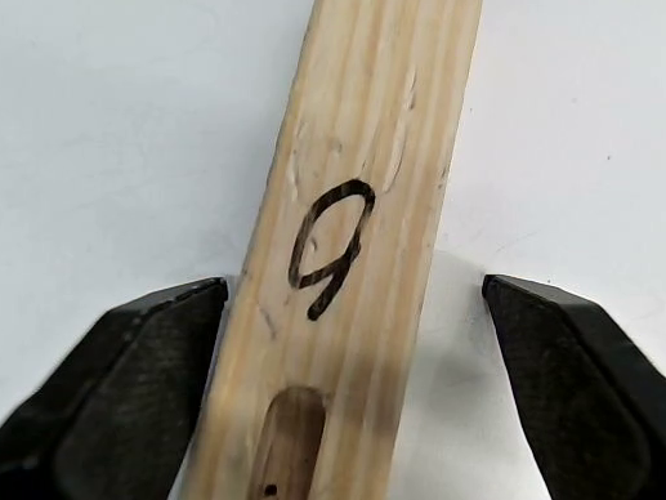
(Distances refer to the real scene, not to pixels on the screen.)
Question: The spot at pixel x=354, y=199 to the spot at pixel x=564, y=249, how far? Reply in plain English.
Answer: Approximately 6.2cm.

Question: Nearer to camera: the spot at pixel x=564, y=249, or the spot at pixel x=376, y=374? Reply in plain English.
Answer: The spot at pixel x=376, y=374 is closer.

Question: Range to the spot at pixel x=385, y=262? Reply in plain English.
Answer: Maybe 8.3cm.

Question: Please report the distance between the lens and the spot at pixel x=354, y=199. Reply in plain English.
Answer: Around 8.7cm.

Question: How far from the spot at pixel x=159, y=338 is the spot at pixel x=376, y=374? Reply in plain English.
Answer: About 4.2cm.

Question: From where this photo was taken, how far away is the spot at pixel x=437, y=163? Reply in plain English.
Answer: Estimated at 9.0cm.

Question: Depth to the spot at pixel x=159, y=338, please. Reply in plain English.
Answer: Looks like 7.1cm.

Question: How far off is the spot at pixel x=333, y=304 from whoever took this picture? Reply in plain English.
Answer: Approximately 8.0cm.

